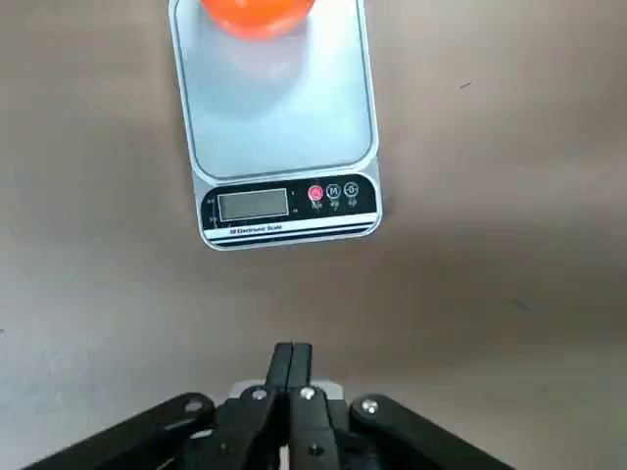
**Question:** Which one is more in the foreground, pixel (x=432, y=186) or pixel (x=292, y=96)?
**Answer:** pixel (x=292, y=96)

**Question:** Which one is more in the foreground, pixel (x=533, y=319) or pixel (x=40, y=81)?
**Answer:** pixel (x=40, y=81)

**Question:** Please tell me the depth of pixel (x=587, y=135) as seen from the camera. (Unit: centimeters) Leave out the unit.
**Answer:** 34.1

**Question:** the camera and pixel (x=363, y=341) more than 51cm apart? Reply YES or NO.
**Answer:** NO

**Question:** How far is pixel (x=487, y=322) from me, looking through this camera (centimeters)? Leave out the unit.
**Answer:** 34.8

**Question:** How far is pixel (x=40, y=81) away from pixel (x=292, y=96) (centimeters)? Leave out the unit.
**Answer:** 20.5

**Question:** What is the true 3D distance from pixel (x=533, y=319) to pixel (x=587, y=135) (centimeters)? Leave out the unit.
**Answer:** 17.5

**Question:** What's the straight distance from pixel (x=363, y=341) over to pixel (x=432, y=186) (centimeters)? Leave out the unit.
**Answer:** 15.0

